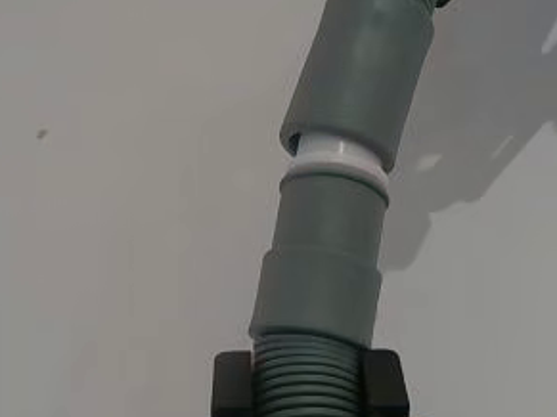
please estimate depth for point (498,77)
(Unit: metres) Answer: 0.270 m or so.
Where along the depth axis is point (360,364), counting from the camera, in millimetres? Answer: About 157 mm from the camera.
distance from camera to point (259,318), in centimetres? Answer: It's about 16.0 cm away.
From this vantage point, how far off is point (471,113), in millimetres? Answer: 266 mm or so.
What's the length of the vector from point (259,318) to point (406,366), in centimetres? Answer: Somewhere around 8.3 cm.
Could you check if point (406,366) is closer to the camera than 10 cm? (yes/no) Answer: No
